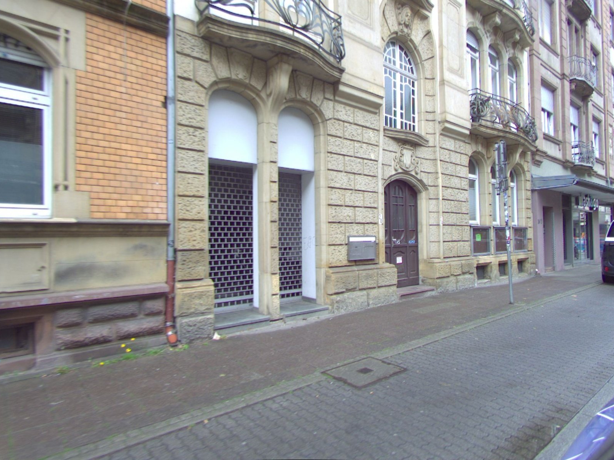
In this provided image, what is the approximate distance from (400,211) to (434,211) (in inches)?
34.4

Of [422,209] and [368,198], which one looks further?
[422,209]

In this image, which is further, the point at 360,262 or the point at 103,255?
the point at 360,262

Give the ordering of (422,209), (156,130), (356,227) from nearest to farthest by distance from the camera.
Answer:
(156,130), (356,227), (422,209)

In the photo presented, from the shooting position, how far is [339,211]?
708 cm

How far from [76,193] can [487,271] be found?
10541 mm

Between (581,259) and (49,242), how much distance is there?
1896 cm

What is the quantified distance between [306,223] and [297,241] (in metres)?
0.64

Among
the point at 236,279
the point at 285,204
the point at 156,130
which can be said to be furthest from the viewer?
the point at 285,204

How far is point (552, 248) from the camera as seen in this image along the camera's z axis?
14582 mm

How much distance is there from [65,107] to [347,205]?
4676 millimetres

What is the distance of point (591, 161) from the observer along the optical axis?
16.5 meters

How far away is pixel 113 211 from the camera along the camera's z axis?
4626 millimetres

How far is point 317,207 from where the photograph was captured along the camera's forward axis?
6992mm

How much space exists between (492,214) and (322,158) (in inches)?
268

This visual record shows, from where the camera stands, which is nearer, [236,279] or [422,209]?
[236,279]

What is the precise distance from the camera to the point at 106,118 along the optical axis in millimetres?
4559

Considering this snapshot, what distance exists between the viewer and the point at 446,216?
956 centimetres

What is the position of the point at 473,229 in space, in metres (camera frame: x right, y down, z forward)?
(4.56, 0.00, 10.49)

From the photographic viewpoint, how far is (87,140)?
175 inches

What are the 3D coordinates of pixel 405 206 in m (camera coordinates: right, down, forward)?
(2.35, -0.53, 9.14)

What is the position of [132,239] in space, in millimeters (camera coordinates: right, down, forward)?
(-2177, 120, 4743)

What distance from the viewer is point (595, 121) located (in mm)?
19606
